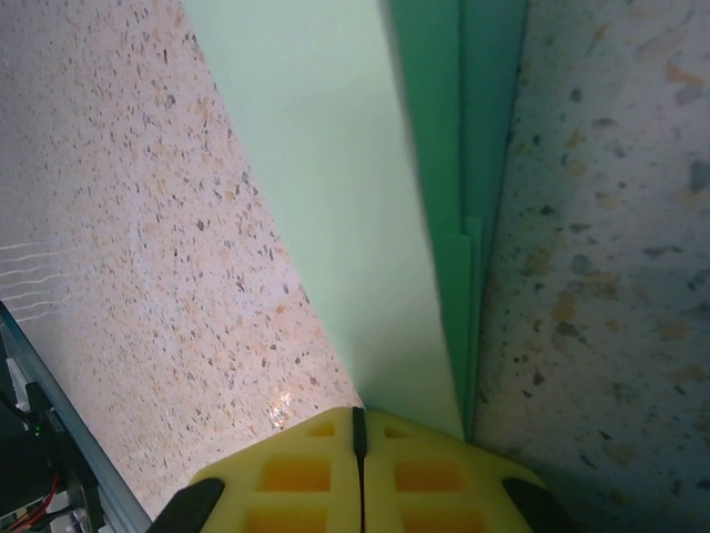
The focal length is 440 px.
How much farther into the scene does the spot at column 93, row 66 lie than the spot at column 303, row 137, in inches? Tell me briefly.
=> Roughly 3.8 inches.
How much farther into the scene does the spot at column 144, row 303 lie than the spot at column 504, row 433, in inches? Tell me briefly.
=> Roughly 4.2 inches.
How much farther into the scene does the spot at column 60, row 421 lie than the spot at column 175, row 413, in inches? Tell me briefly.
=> Roughly 8.9 inches.
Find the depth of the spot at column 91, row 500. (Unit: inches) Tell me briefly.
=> Estimated at 13.8 inches.
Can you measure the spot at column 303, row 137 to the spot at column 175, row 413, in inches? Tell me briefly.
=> Just about 6.1 inches.
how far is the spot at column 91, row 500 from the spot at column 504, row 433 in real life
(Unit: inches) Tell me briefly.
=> roughly 15.8 inches
